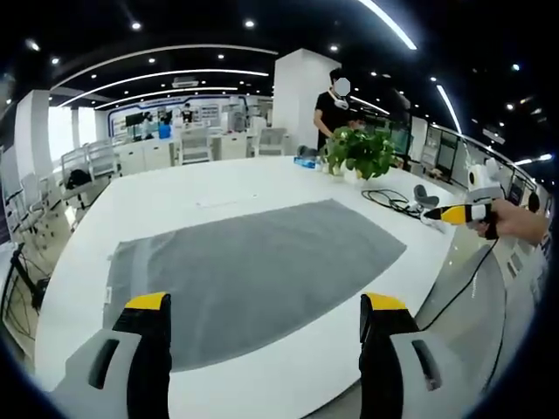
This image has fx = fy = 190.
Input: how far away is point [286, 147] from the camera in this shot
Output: Approx. 3110 millimeters
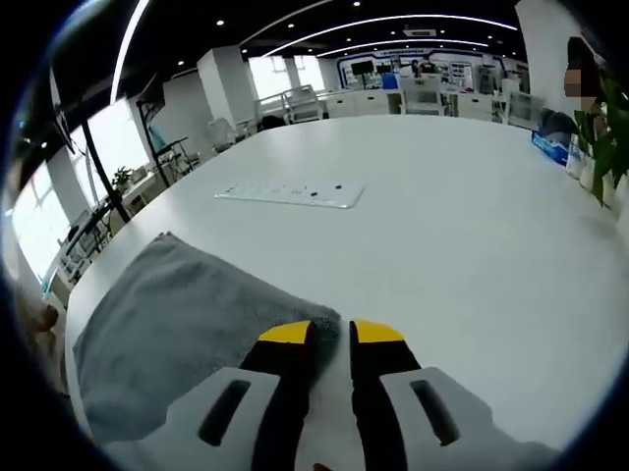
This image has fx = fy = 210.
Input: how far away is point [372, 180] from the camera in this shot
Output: Approx. 285 millimeters
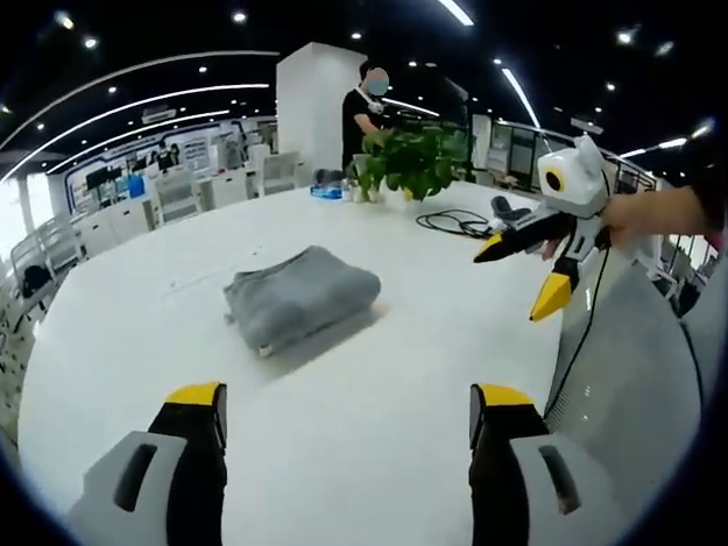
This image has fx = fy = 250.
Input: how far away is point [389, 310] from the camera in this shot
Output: Approx. 364 millimeters
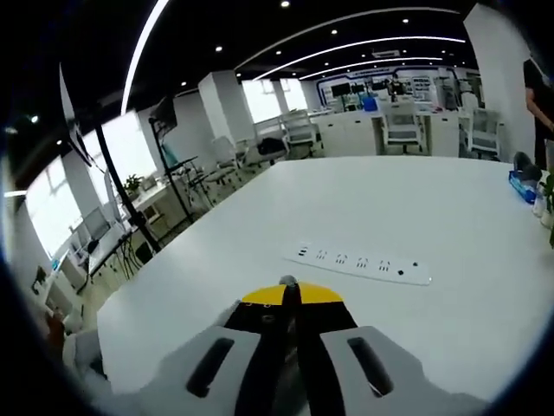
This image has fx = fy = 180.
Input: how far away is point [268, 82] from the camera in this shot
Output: Approx. 5330 millimeters
